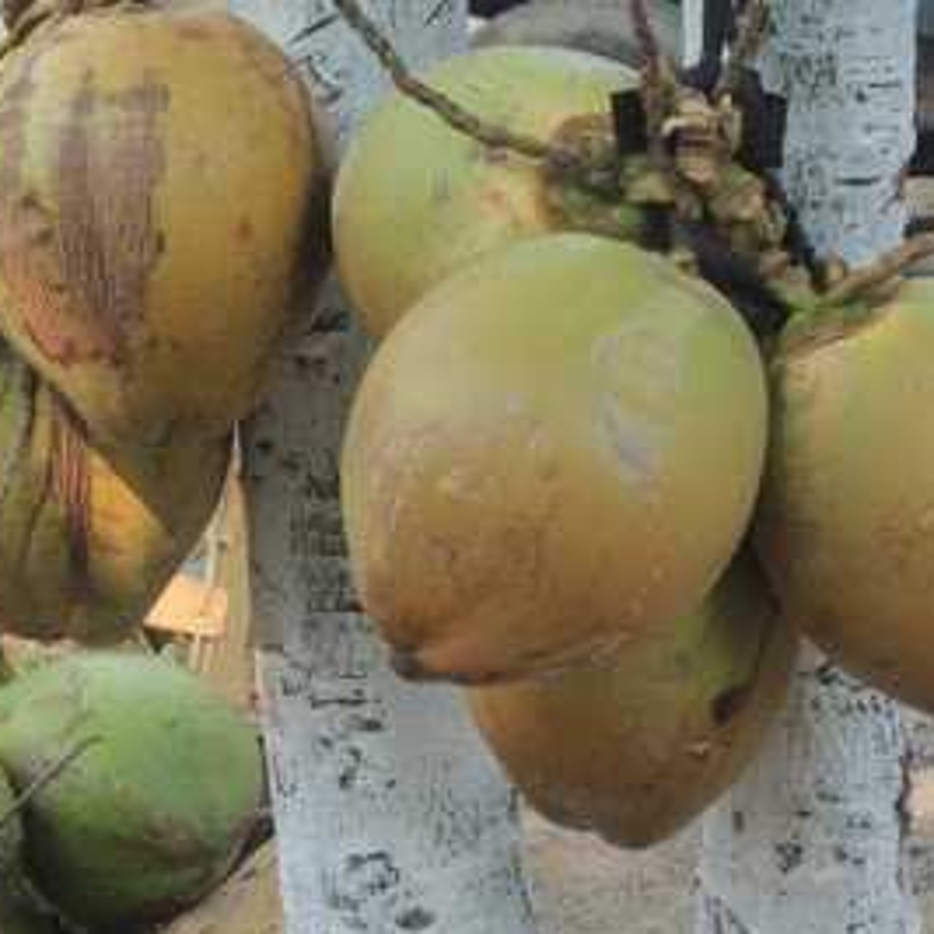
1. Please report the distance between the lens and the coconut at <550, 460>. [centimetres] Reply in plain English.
The coconut at <550, 460> is at a depth of 170.7cm.
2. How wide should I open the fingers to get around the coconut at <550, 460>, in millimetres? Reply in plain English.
The real width of the coconut at <550, 460> is roughly 200mm.
